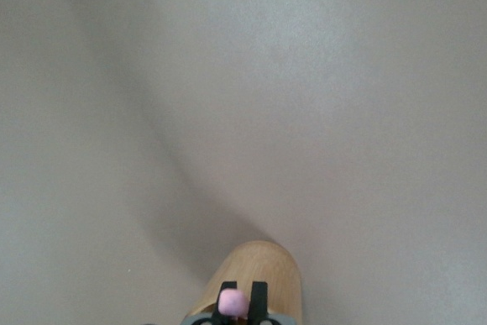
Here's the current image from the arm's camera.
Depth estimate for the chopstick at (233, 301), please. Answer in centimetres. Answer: 13.8 cm
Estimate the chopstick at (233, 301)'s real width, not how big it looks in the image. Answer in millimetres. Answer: 13 mm
